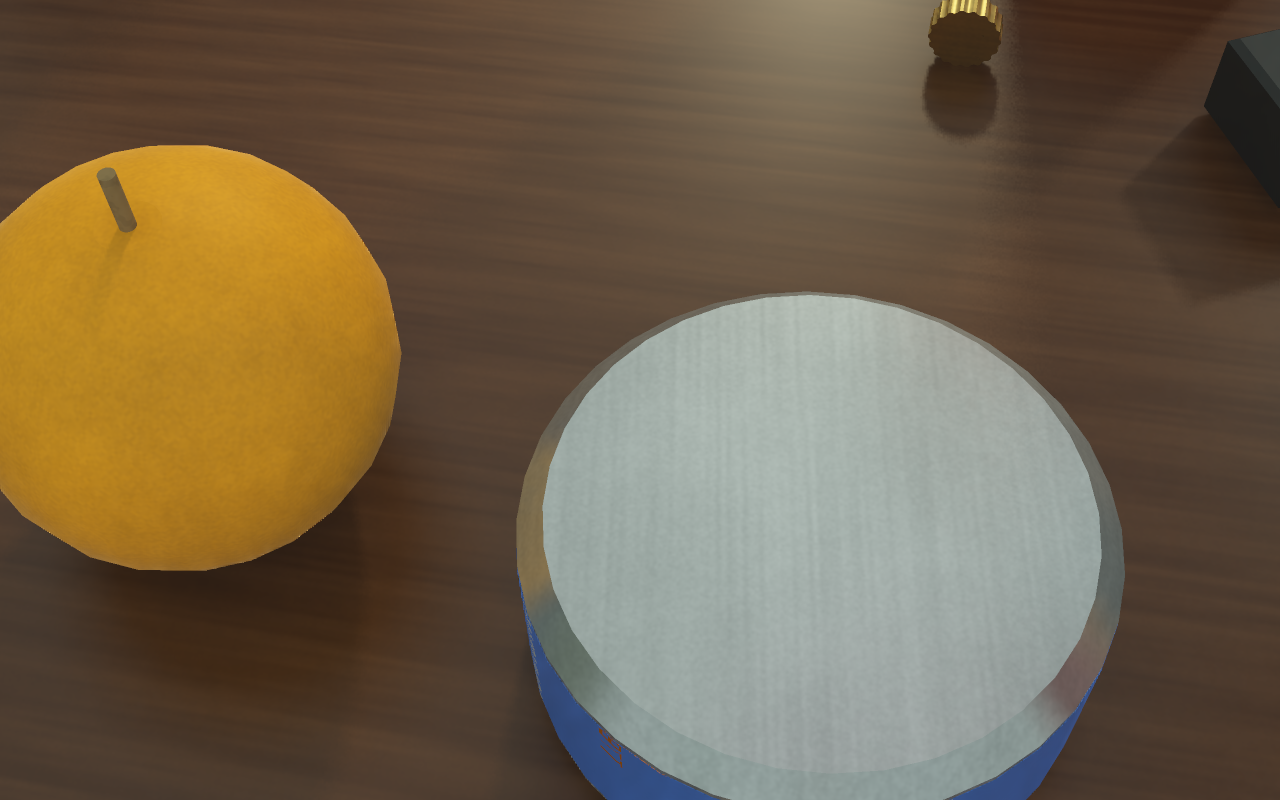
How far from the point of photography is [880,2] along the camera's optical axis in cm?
33.1

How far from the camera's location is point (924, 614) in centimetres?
20.8

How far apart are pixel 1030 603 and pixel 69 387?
0.432 ft

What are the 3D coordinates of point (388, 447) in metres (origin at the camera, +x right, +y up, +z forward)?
(-0.043, -0.008, 0.268)

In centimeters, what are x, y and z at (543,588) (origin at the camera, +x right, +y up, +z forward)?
(-1.3, -2.6, 21.3)

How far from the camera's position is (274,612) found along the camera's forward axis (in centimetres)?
25.0

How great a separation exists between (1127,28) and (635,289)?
0.402ft

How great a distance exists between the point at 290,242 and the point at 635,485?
6.0cm

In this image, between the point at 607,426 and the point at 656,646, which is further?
the point at 607,426

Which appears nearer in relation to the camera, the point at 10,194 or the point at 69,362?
the point at 69,362

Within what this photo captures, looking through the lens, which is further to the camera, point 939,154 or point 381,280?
point 939,154

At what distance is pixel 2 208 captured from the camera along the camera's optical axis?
30.2 centimetres

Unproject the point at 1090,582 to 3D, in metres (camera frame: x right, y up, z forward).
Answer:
(0.060, -0.024, 0.210)

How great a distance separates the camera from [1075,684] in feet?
0.670

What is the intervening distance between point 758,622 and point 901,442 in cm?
3.6

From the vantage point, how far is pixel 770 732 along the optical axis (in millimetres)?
199

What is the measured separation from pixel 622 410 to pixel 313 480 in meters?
0.046

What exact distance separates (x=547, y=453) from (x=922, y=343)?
0.192 feet

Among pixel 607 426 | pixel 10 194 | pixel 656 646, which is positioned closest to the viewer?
pixel 656 646

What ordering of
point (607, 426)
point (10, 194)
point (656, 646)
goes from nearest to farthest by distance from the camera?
point (656, 646)
point (607, 426)
point (10, 194)

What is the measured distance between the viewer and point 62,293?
212 millimetres

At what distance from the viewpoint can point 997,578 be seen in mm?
211

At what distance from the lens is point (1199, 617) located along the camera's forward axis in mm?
246
